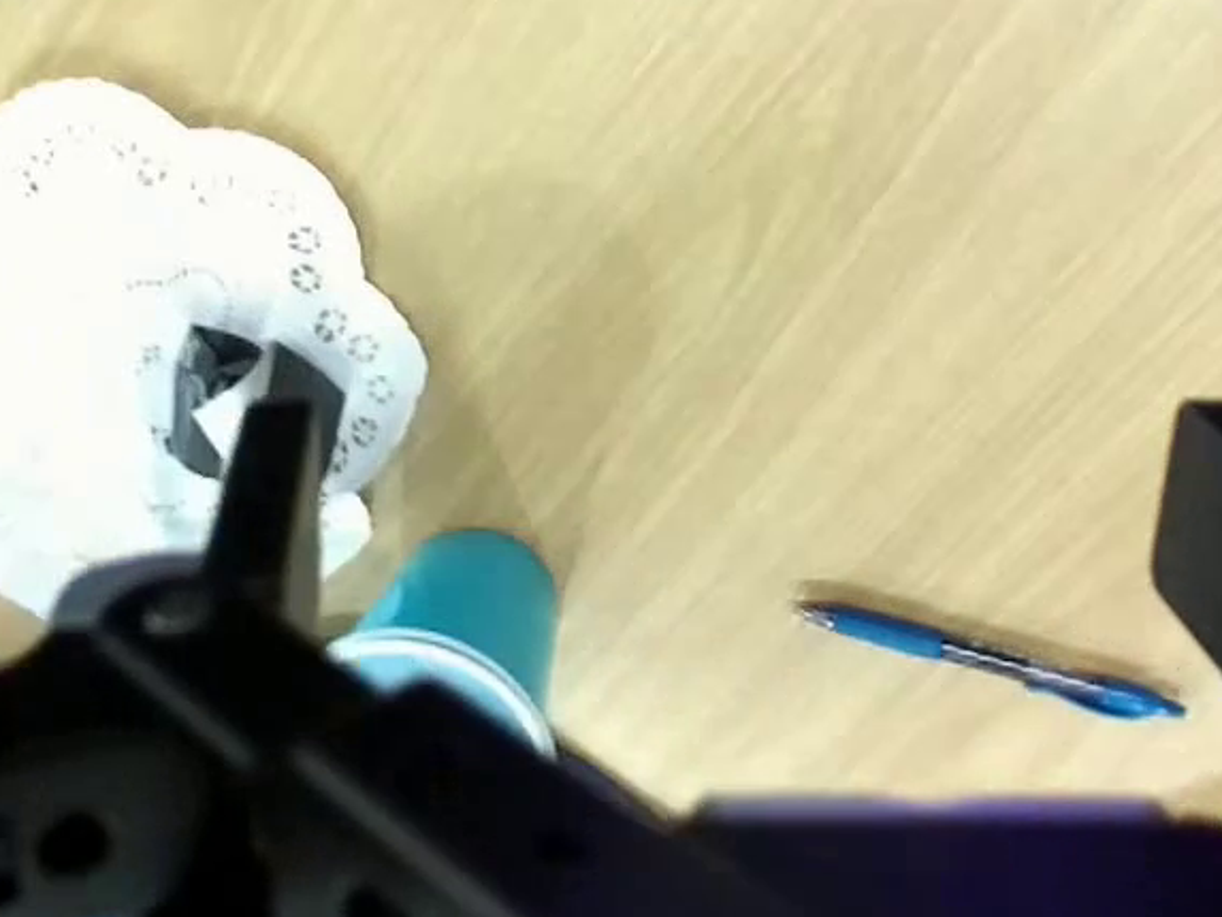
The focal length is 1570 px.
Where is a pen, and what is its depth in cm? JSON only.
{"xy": [1097, 694], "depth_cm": 57.4}
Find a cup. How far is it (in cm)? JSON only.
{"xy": [453, 630], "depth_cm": 51.8}
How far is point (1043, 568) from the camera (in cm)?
57.3
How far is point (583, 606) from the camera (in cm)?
61.4
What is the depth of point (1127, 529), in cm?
56.4
